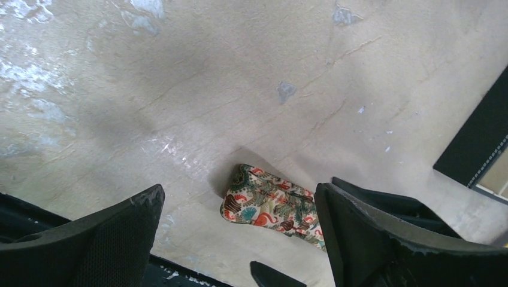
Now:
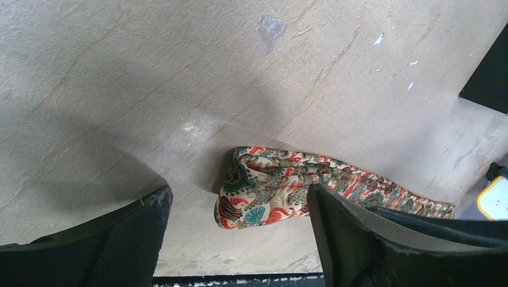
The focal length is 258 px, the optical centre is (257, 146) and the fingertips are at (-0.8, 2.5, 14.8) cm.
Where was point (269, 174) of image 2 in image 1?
[265, 181]
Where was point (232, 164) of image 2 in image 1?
[239, 171]
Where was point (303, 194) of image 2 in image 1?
[287, 210]
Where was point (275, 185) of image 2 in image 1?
[267, 191]
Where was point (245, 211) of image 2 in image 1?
[243, 207]
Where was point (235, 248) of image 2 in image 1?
[229, 254]
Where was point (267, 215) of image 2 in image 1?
[257, 216]
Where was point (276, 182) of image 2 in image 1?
[268, 188]
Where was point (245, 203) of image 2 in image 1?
[245, 200]
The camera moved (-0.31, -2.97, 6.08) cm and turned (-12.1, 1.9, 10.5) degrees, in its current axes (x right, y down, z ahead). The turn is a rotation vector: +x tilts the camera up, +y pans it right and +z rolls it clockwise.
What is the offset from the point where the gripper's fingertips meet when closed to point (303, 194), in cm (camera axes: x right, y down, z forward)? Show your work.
In image 1: (287, 210)
Lens distortion: small
Corrected for the turn = (287, 210) rotated by (12.1, -1.9, -10.5) degrees = (284, 149)
Shift in y = 149 - 194 = -45 px
Pixels from centre = 149 - 146 = 3 px
Depth = (focal length * move down - pixels from centre * move ahead) / shift = (258 * (-2.97) - 3 * 6.08) / (-45) = (-766.26 - 18.24) / (-45) = -784.5 / (-45) = 17.4 cm
Right of the camera = (x - centre x) * depth / focal length = (303 - 257) * 17.4 / 258 = 3.1 cm
Down from the camera = (y - centre y) * depth / focal length = (194 - 146) * 17.4 / 258 = 3.2 cm
From the fingertips = (right, down, depth) - fingertips = (3.1, 3.2, 17.4) - (-0.8, 2.5, 14.8) = (3.9, 0.7, 2.6) cm
Between the fingers? no
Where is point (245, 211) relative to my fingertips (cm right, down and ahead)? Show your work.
In image 1: (243, 207)
Lens distortion: small
Corrected for the turn = (243, 207) rotated by (12.1, -1.9, -10.5) degrees = (241, 154)
Shift in y = 154 - 211 = -57 px
Pixels from centre = 154 - 146 = 8 px
Depth = (focal length * move down - pixels from centre * move ahead) / shift = (258 * (-2.97) - 8 * 6.08) / (-57) = (-766.26 - 48.64) / (-57) = -814.9 / (-57) = 14.3 cm
Right of the camera = (x - centre x) * depth / focal length = (245 - 257) * 14.3 / 258 = -0.7 cm
Down from the camera = (y - centre y) * depth / focal length = (211 - 146) * 14.3 / 258 = 3.6 cm
From the fingertips = (right, down, depth) - fingertips = (-0.7, 3.6, 14.3) - (-0.8, 2.5, 14.8) = (0.1, 1.1, -0.5) cm
Between the fingers? yes
